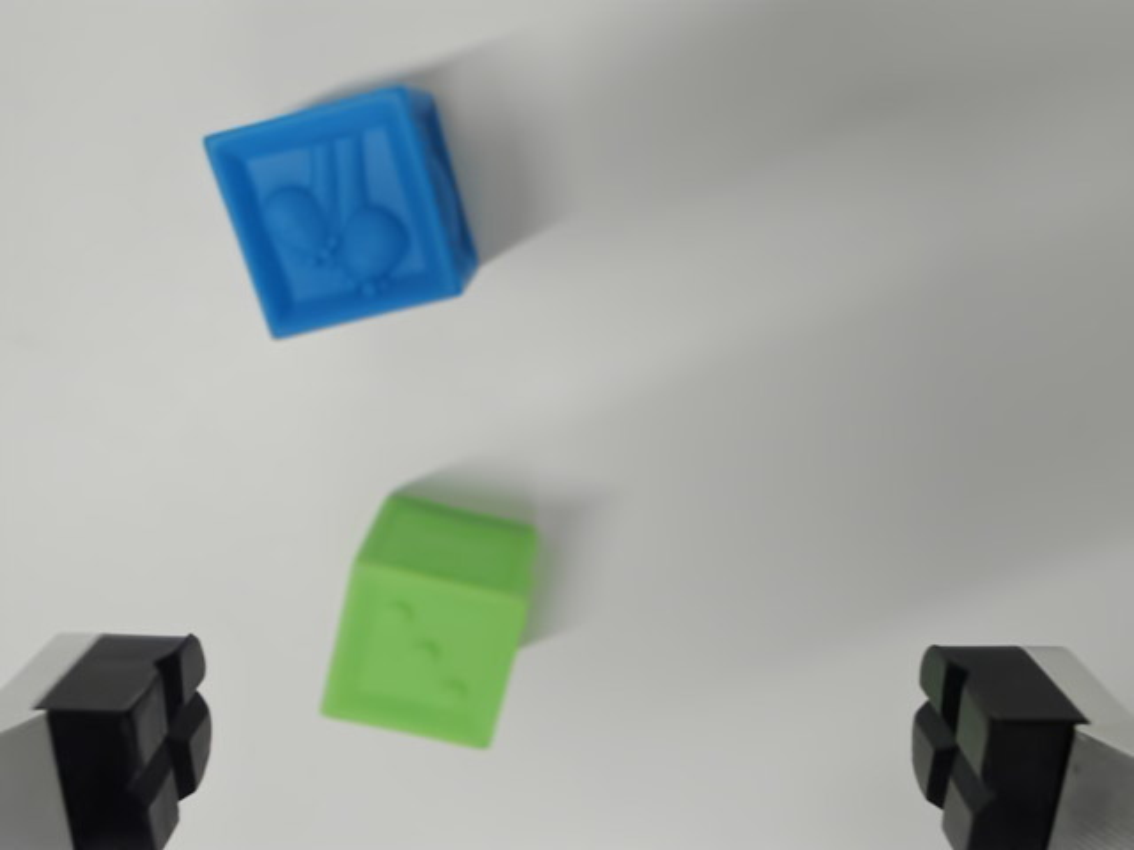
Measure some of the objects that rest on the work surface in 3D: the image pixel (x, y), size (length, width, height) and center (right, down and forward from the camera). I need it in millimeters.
1. blue toy block: [346, 209], [55, 53, 51], [-59, -62, 259] mm
2. green toy block: [436, 604], [54, 52, 56], [-42, 61, 295] mm

